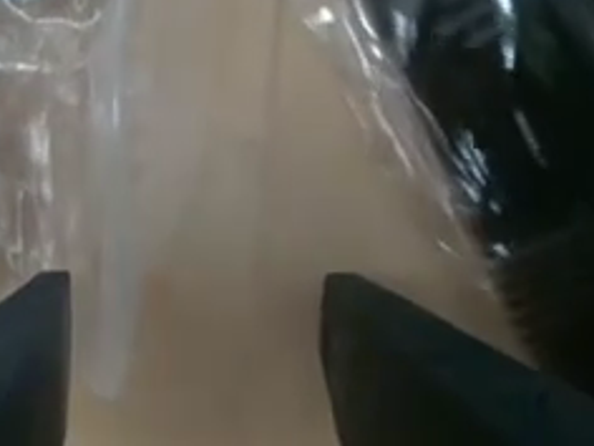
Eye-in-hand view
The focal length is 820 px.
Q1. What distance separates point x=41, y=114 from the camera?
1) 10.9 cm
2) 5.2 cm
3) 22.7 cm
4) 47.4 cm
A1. 1)

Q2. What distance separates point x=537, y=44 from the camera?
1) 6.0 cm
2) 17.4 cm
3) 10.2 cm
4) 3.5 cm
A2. 3)

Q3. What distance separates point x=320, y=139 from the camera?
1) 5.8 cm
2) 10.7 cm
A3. 2)

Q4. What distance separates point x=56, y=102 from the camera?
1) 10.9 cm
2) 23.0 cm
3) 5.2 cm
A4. 1)

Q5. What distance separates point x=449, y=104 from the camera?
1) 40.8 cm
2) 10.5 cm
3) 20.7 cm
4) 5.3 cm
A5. 2)

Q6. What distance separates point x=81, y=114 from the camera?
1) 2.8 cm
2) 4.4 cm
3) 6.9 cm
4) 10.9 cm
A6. 4)

